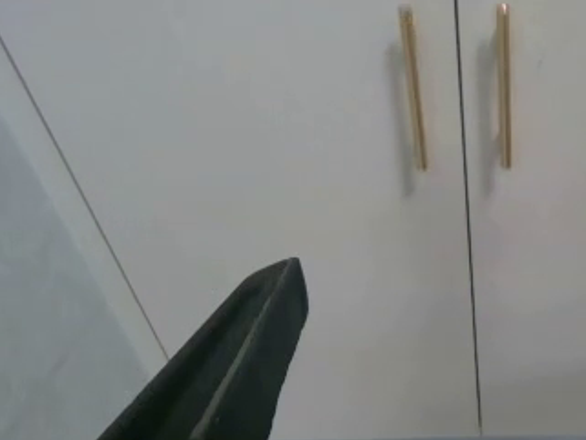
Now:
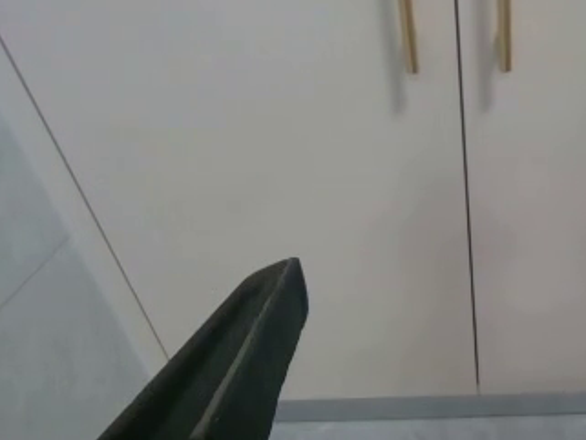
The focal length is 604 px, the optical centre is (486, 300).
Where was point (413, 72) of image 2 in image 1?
[422, 167]
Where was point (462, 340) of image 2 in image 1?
[466, 390]
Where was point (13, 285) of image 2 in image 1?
[60, 356]
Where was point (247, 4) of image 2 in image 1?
[274, 112]
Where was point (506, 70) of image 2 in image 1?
[507, 165]
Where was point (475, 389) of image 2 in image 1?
[477, 431]
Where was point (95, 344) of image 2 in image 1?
[128, 399]
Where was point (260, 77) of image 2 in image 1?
[284, 171]
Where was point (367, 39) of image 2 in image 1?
[382, 139]
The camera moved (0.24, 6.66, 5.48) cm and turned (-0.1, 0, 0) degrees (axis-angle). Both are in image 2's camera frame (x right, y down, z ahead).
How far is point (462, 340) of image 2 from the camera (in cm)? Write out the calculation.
Same point in image 1: (466, 390)
Lens distortion: small
With the camera's turn undone = (466, 390) rotated by (0.1, 0, 0) degrees = (466, 389)
Disparity in y = 389 - 340 = 49 px
Pixels from centre = 389 - 300 = 89 px
Depth = (focal length · move down - pixels from centre · move ahead) / disparity = (604 · 6.66 - 89 · 5.48) / 49 = (4022.64 - 487.72) / 49 = 3534.92 / 49 = 72.1 cm
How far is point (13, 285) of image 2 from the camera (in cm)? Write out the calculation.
Same point in image 1: (60, 356)
Lens distortion: small
With the camera's turn undone = (60, 356) rotated by (0.1, 0, 0) degrees = (60, 355)
Disparity in y = 355 - 285 = 70 px
Pixels from centre = 355 - 300 = 55 px
Depth = (focal length · move down - pixels from centre · move ahead) / disparity = (604 · 6.66 - 55 · 5.48) / 70 = (4022.64 - 301.4) / 70 = 3721.24 / 70 = 53.2 cm
